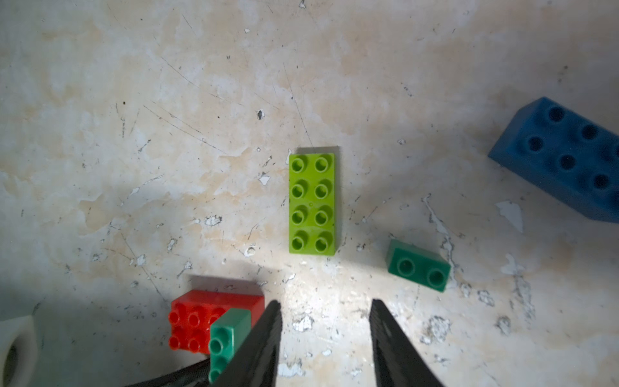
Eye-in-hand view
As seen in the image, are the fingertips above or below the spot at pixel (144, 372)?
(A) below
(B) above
B
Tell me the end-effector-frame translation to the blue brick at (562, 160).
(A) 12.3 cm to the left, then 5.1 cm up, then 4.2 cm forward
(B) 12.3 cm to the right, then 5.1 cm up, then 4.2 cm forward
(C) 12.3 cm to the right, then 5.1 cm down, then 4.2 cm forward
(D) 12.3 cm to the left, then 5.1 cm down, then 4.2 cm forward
B
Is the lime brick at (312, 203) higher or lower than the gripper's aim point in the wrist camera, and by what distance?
1.6 cm up
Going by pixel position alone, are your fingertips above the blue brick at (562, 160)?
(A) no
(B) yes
A
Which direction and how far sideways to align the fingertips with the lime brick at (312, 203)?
0.5 cm to the left
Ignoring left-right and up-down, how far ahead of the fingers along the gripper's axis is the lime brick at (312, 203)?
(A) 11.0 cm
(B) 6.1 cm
B
